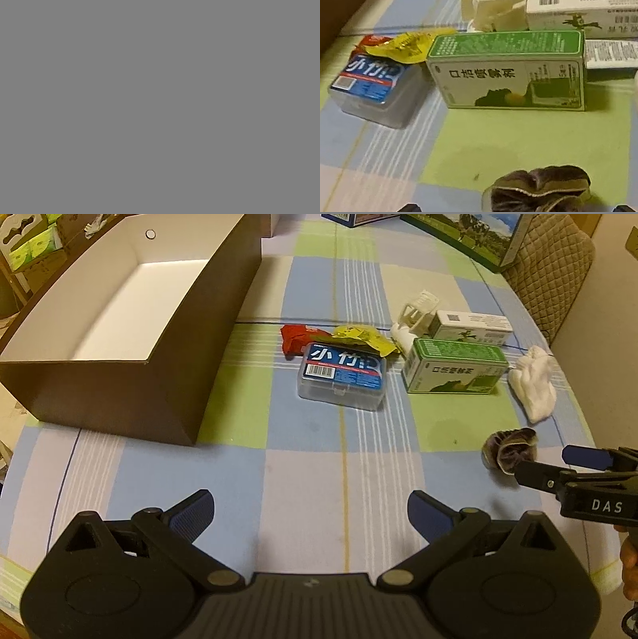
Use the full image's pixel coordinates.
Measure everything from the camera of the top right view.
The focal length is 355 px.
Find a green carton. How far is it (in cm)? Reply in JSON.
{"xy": [507, 70], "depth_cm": 24.7}
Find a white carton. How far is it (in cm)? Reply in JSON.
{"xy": [597, 6], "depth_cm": 28.4}
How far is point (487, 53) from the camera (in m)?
0.242
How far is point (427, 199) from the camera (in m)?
0.244
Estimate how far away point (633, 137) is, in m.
0.245
